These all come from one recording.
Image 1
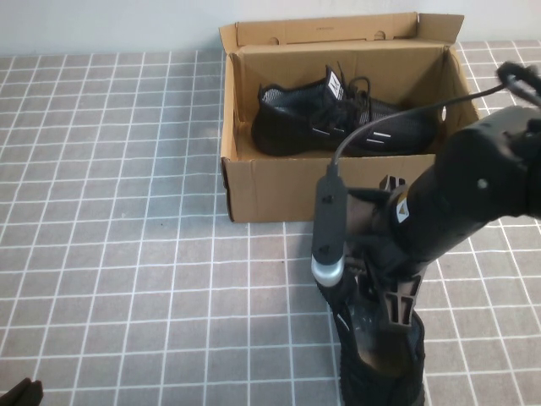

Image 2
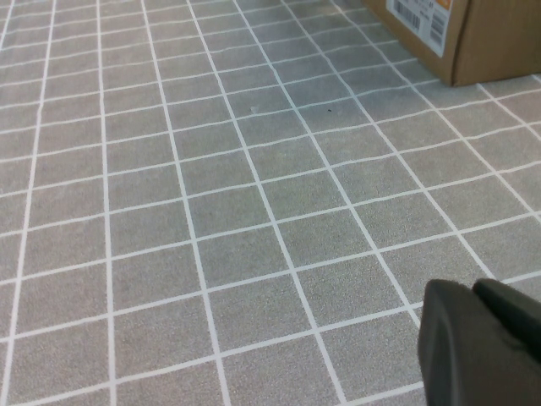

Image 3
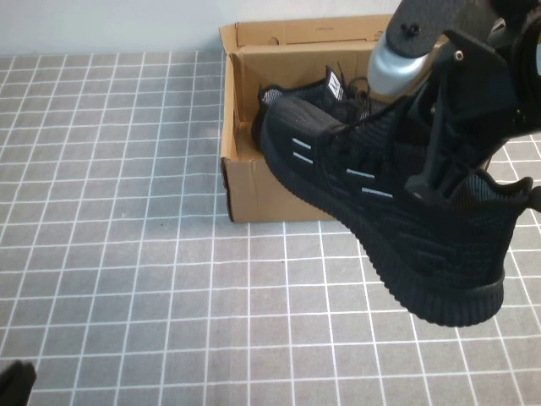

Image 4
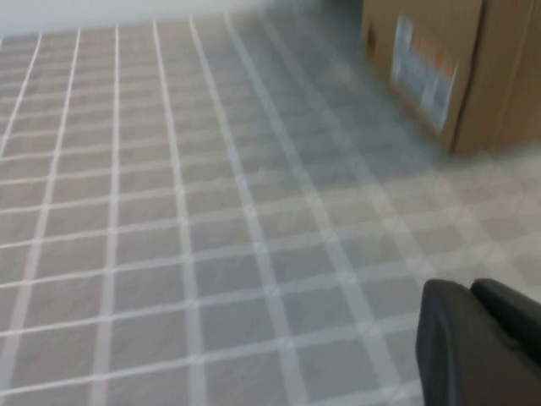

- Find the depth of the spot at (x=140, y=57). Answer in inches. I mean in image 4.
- 23.6 inches
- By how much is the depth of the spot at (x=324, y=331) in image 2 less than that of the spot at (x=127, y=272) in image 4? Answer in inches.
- 2.9 inches
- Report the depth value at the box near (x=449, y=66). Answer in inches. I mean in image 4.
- 15.5 inches
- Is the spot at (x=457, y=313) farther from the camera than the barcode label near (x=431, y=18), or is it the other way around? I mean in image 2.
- The barcode label near (x=431, y=18)
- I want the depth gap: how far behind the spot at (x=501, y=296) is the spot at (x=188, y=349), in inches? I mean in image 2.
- 5.6 inches
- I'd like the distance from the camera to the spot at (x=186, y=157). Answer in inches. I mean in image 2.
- 14.0 inches
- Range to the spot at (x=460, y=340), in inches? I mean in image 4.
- 3.4 inches
